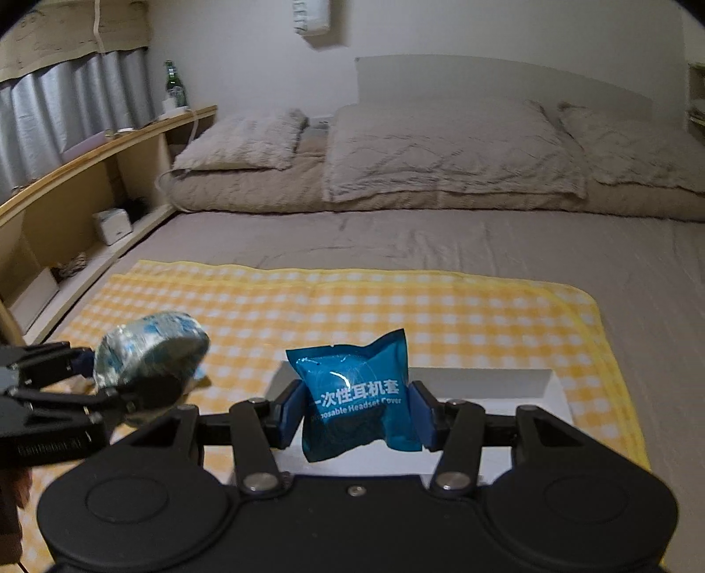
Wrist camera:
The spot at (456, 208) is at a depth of 785 millimetres.
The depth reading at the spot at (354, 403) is 130 millimetres.
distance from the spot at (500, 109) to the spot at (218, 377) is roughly 1014 millimetres
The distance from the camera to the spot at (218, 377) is 432 millimetres.
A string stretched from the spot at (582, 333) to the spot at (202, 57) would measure 1493 millimetres.
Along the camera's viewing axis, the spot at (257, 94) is 1009 millimetres out.
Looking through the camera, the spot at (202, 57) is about 905 millimetres away.
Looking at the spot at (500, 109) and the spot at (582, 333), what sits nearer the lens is the spot at (582, 333).
